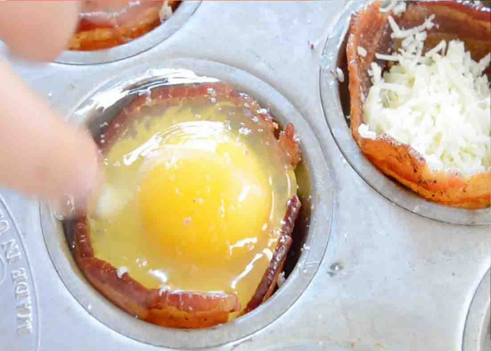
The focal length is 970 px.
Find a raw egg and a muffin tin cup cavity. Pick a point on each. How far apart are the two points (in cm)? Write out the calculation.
Raw egg: at (193, 197), depth ~ 23.6 cm
Muffin tin cup cavity: at (303, 231), depth ~ 24.4 cm
Offset across the image ~ 2.8 cm
Depth offset = 24.4 - 23.6 = 0.8 cm
Straight-line distance = sqrt(offset across the image**2 + depth offset**2) = sqrt(2.8**2 + 0.8**2) = 2.9 cm
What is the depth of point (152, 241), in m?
0.237
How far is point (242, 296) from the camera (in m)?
0.234
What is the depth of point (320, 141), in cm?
25.0
